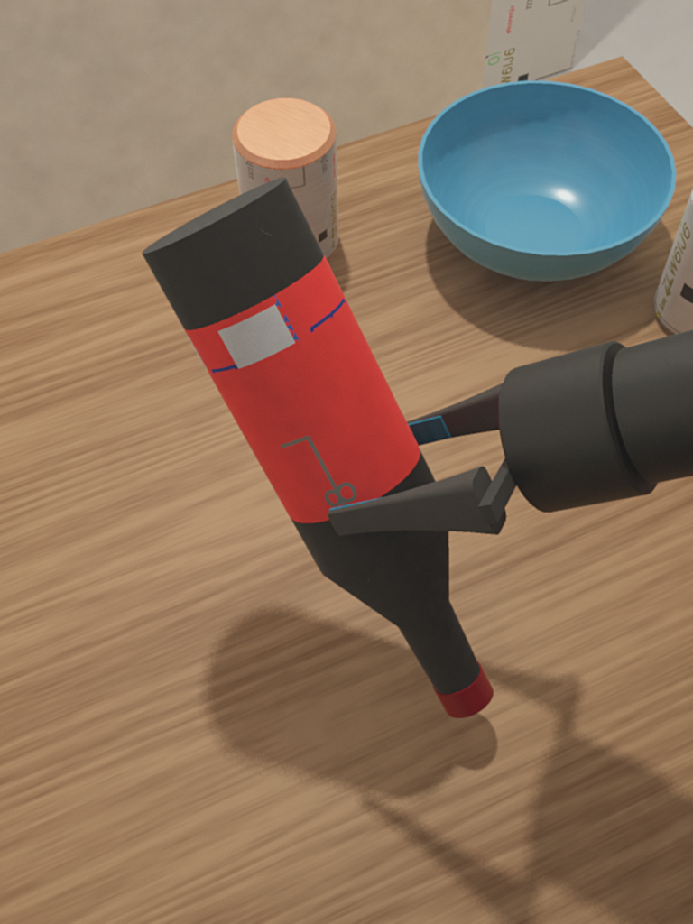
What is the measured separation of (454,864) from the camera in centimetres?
55.6

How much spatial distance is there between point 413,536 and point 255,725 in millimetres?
175

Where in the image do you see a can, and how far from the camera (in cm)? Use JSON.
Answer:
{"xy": [293, 155], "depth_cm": 70.5}

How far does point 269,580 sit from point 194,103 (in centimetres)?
63.2

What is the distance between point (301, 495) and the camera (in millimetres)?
495

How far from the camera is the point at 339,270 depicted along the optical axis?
0.795m

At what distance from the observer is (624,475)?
0.422 meters

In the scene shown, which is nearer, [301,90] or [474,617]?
[474,617]

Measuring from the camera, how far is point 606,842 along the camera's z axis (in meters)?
0.561

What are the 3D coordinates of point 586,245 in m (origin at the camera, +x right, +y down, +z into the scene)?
(0.189, -0.169, 0.798)

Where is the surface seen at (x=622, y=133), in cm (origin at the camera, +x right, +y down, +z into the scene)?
(21.7, -25.9, 80.1)

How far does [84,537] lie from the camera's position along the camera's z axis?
66.9 cm

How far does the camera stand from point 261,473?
0.694 m

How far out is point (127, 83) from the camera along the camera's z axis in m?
1.023

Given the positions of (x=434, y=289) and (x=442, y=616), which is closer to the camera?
(x=442, y=616)

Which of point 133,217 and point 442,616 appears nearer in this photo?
point 442,616

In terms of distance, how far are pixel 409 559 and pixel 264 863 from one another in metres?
0.195

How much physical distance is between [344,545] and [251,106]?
75.1 cm
